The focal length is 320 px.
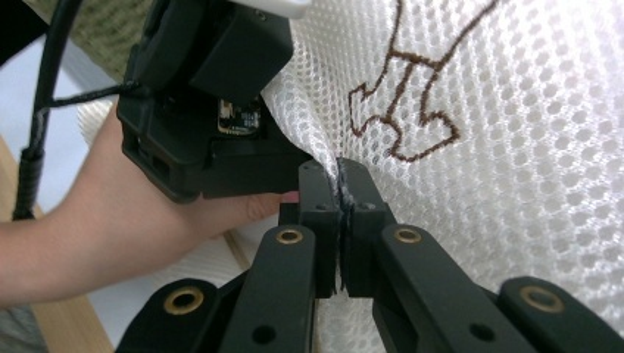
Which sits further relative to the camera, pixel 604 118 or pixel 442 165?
pixel 442 165

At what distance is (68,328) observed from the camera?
253 millimetres

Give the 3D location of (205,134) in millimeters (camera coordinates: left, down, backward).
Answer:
(35, -14, -104)

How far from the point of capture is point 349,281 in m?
0.082

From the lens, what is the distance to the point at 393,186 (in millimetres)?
117

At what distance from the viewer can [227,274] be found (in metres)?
0.222

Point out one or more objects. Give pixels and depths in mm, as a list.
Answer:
- emblem [412,111]: 126 mm

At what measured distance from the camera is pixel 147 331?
5.0cm

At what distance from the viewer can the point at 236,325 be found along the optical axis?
0.160ft

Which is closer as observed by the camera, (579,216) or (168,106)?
(579,216)

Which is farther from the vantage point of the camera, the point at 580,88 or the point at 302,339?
the point at 580,88

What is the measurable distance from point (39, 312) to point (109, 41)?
9.28 inches

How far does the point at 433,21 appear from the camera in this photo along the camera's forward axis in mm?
118

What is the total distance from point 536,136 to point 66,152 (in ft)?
1.299

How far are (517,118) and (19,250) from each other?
202 mm

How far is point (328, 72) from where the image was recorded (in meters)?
0.158

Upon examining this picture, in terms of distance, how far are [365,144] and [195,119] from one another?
67 mm

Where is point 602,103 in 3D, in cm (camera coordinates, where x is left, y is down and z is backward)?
(-6.5, -1.6, -7.1)
